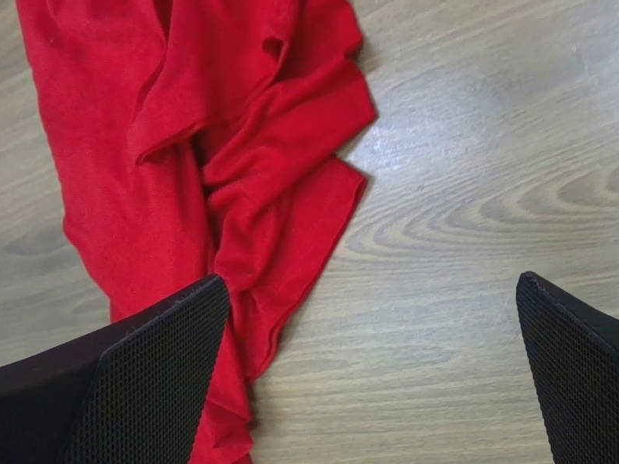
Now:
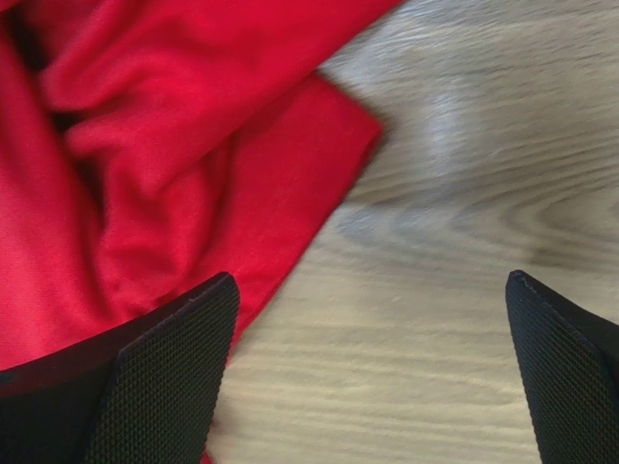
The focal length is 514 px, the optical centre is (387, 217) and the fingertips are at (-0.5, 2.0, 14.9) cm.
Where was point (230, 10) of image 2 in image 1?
[297, 127]
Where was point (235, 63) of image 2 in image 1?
[298, 149]
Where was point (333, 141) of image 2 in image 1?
[341, 189]
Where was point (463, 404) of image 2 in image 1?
[423, 366]
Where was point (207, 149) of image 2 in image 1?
[279, 191]
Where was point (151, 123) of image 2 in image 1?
[256, 179]
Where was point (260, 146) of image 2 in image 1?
[304, 200]
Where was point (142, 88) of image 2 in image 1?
[252, 168]
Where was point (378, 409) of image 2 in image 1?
[371, 382]
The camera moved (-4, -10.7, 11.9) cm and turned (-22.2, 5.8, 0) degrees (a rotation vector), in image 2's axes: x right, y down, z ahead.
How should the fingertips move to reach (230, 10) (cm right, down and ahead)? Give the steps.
In image 1: (297, 127)
Lens distortion: small
With the camera's turn undone = (297, 127) rotated by (22.2, -5.8, 0) degrees = (222, -112)
Shift in y = -112 - 10 = -122 px
Pixels from centre = -112 - 217 = -329 px
Depth = (focal length * move down - pixels from centre * move ahead) / shift = (514 * (-10.7) - (-329) * 11.9) / (-122) = (-5499.8 - (-3915.1)) / (-122) = -1584.7 / (-122) = 13.0 cm
Right of the camera = (x - centre x) * depth / focal length = (230 - 387) * 13.0 / 514 = -4.0 cm
Down from the camera = (y - centre y) * depth / focal length = (10 - 217) * 13.0 / 514 = -5.2 cm
Offset = (right, down, depth) - fingertips = (-4.0, -5.2, 13.0) - (-0.5, 2.0, 14.9) = (-3.5, -7.2, -1.9) cm
Between the fingers? no
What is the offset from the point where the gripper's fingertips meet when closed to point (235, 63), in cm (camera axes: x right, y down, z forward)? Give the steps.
In image 1: (298, 149)
Lens distortion: small
With the camera's turn undone = (298, 149) rotated by (22.2, -5.8, 0) degrees = (226, -82)
Shift in y = -82 - 63 = -145 px
Pixels from centre = -82 - 217 = -299 px
Depth = (focal length * move down - pixels from centre * move ahead) / shift = (514 * (-10.7) - (-299) * 11.9) / (-145) = (-5499.8 - (-3558.1)) / (-145) = -1941.7 / (-145) = 13.4 cm
Right of the camera = (x - centre x) * depth / focal length = (235 - 387) * 13.4 / 514 = -4.0 cm
Down from the camera = (y - centre y) * depth / focal length = (63 - 217) * 13.4 / 514 = -4.0 cm
Offset = (right, down, depth) - fingertips = (-4.0, -4.0, 13.4) - (-0.5, 2.0, 14.9) = (-3.5, -6.0, -1.5) cm
Between the fingers? no
